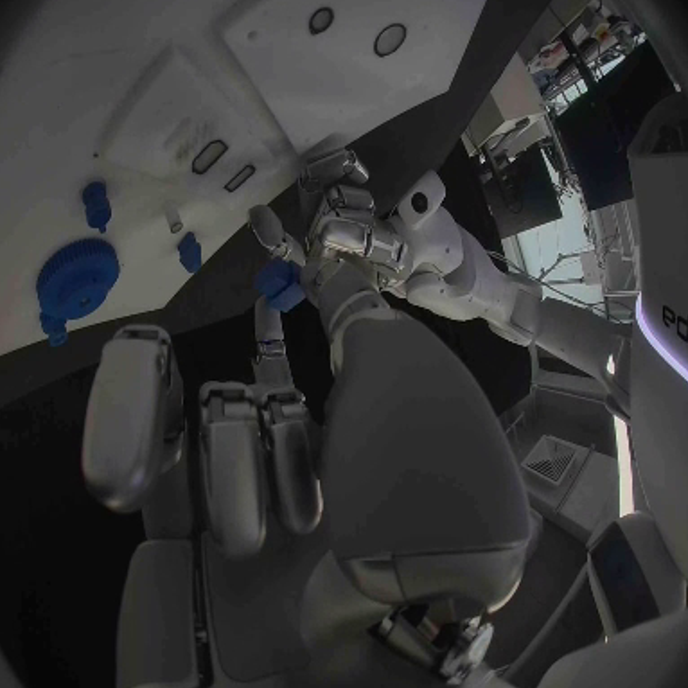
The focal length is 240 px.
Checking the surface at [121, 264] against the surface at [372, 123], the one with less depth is the surface at [121, 264].
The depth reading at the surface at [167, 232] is 15.1 cm.
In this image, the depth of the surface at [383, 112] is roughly 17.5 cm.
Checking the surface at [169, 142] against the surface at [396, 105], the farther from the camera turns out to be the surface at [396, 105].
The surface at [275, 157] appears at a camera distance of 15.7 cm.
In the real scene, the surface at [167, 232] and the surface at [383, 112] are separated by 19.7 cm, point to point.
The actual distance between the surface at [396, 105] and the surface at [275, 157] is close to 11.3 cm.
